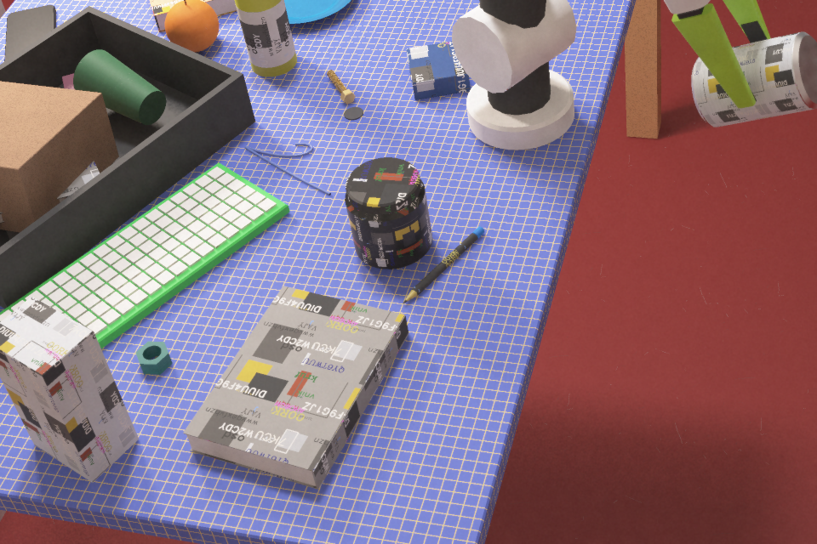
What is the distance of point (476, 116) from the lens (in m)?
1.647

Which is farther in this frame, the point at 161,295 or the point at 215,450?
the point at 161,295

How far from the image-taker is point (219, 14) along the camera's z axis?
6.360 feet

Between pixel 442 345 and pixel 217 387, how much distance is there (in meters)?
0.236

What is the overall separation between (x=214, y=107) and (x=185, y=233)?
0.185m

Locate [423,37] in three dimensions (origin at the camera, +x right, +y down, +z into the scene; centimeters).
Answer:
(2.0, -31.2, 183.7)

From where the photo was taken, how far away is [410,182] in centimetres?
147.8

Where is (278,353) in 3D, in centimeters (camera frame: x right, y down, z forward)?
(-13.3, 8.4, 141.7)

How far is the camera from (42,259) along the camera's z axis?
5.135ft

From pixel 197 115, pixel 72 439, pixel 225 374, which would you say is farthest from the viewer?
pixel 197 115

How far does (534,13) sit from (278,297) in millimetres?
429

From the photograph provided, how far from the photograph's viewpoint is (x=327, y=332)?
4.688 feet

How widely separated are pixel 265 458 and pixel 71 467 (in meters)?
0.204

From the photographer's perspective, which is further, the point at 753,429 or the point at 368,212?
the point at 753,429

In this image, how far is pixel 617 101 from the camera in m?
3.171

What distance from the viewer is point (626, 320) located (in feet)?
8.799

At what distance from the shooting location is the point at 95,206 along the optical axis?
159.6cm
